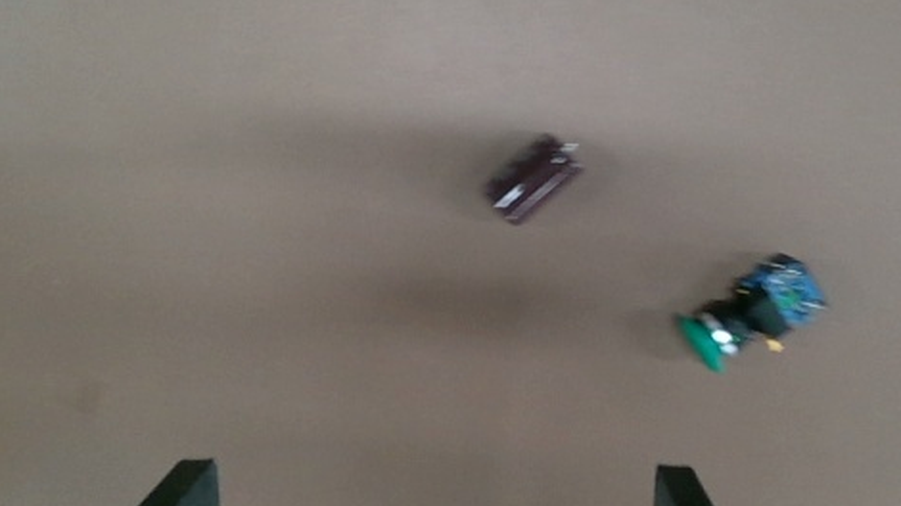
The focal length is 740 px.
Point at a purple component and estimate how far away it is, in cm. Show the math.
Pixel: (531, 177)
Edge pixels: (494, 210), (571, 144)
Size in the image = √((571 − 494)² + (210 − 144)²) = 101 px
True size ≈ 5.8 cm
Distance = focal length × true size / size in the image = 740 × 5.8 / 101 = 42.5 cm
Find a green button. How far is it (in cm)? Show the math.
Pixel: (746, 313)
Edge pixels: (696, 353), (812, 278)
Size in the image = √((812 − 696)² + (353 − 278)²) = 138 px
True size ≈ 8.0 cm
Distance = focal length × true size / size in the image = 740 × 8.0 / 138 = 42.9 cm
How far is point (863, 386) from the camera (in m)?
0.464
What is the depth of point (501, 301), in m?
0.457
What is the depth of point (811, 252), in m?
0.449
